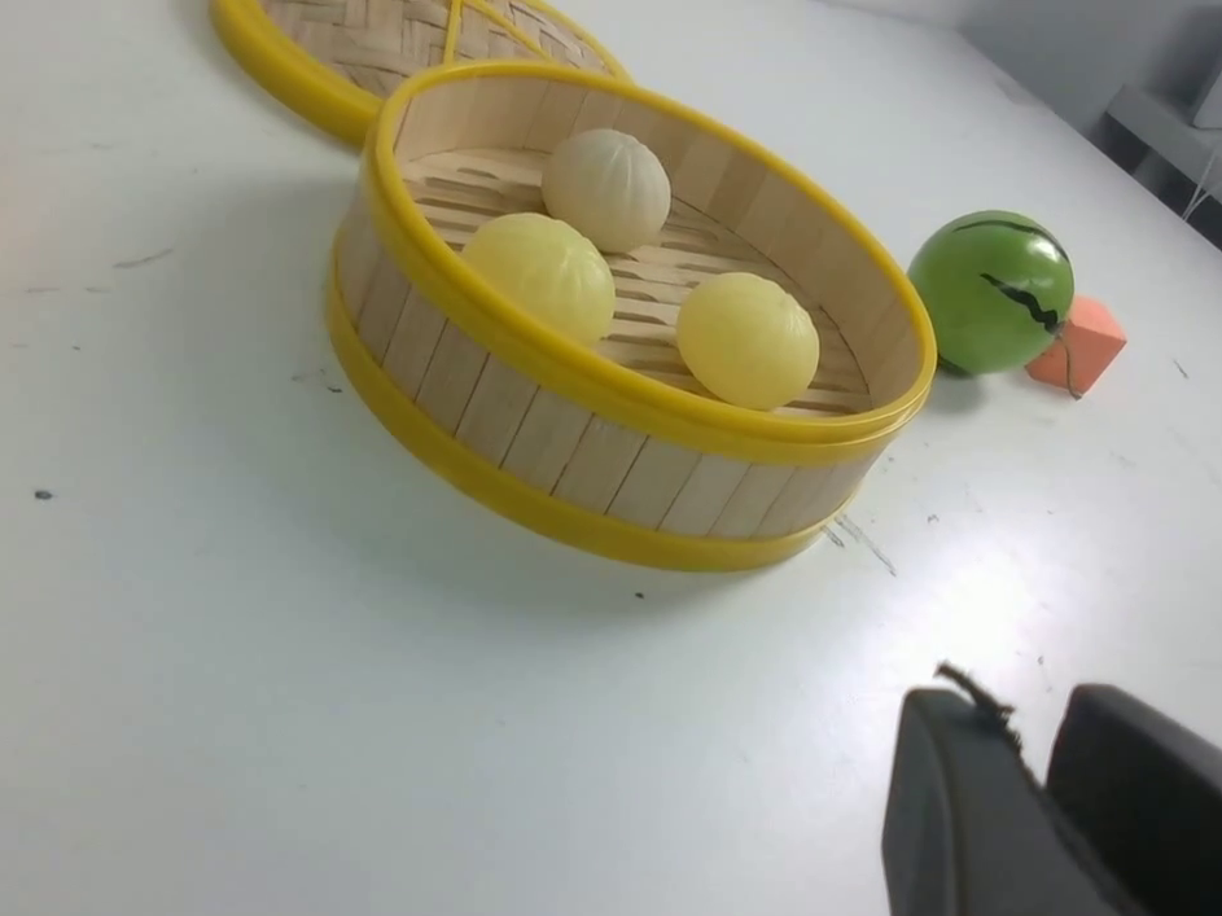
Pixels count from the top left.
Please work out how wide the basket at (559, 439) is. 19.4 centimeters or so.
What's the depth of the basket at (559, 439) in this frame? Somewhere near 35.6 centimeters.
